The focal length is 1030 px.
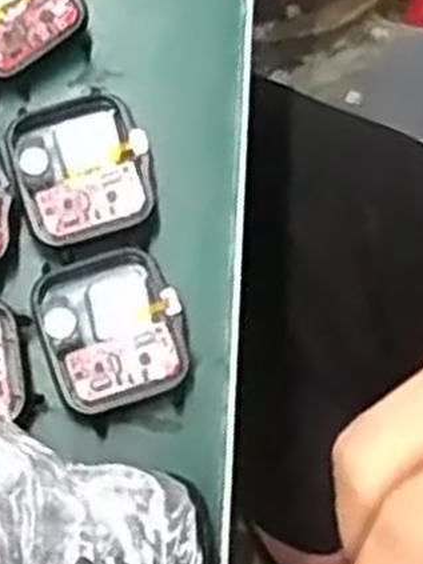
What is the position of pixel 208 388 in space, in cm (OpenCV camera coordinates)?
(-0.1, 3.0, 29.0)

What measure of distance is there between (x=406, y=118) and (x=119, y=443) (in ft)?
3.054

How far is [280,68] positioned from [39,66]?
863 millimetres

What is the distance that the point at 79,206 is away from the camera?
0.293 meters

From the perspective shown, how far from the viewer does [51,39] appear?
0.307 meters

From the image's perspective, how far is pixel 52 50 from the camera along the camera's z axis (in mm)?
310

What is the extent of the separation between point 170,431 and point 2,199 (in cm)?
8.2

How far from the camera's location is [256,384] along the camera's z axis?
0.671 m

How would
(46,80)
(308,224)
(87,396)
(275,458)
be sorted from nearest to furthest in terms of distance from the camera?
(87,396)
(46,80)
(308,224)
(275,458)

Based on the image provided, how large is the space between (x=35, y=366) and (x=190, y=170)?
0.244 feet

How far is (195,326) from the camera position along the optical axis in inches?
11.70

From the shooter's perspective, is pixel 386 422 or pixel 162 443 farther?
pixel 162 443

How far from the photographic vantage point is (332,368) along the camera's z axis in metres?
0.570

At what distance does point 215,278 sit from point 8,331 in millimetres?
62

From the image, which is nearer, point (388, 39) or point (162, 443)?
point (162, 443)

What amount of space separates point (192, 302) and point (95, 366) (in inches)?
1.43

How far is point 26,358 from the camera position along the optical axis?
0.283m

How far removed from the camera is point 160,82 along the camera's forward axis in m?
0.313

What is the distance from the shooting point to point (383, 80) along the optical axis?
3.820ft

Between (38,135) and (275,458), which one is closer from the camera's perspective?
(38,135)

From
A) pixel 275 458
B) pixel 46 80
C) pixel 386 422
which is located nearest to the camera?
pixel 386 422

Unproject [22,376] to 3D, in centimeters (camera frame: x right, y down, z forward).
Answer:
(-5.3, 2.6, 28.1)

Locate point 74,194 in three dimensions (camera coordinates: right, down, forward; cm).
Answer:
(-4.0, -2.5, 29.4)
